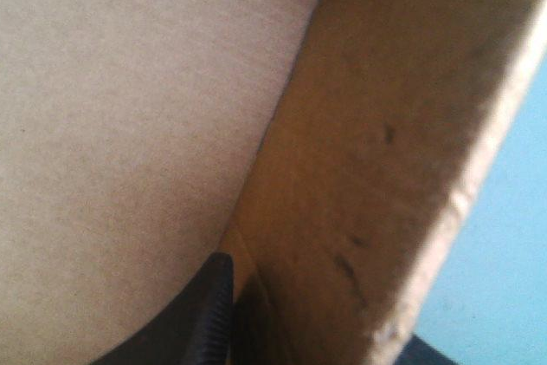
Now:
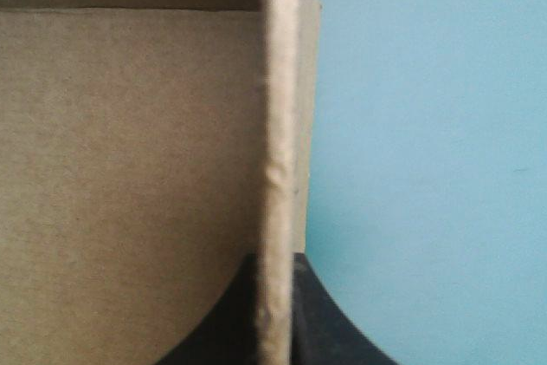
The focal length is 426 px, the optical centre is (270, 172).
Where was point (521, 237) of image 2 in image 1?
out of view
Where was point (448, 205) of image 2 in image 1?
out of view
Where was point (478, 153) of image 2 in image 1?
out of view
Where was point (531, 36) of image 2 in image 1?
out of view
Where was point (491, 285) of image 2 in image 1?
out of view
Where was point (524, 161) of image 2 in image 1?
out of view
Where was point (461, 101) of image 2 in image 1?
out of view
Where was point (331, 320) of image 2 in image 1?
on the gripper
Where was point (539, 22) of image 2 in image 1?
out of view
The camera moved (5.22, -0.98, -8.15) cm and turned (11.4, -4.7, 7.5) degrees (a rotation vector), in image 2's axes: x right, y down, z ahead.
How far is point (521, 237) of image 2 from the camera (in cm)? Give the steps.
Same point in image 1: out of view, so can't triangulate
Depth: about 23.9 cm
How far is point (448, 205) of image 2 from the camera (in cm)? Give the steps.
Same point in image 1: out of view, so can't triangulate
Depth: about 23.8 cm
